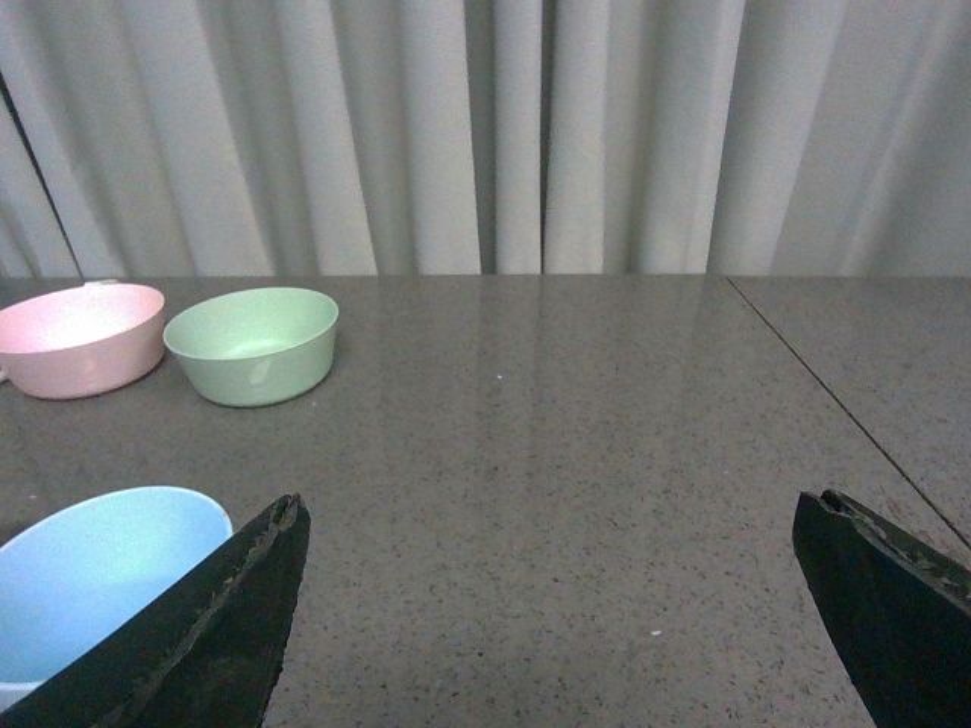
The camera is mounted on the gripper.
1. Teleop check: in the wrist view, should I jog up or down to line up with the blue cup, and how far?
On the wrist cam picture, the blue cup is away from where the fingers aim, vertically, by 3.8 inches down.
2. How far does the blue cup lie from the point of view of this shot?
Looking through the camera, the blue cup is about 8.4 inches away.
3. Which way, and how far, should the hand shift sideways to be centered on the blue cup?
For the fingers to line up with the blue cup, the hand should shift 5.8 inches left.
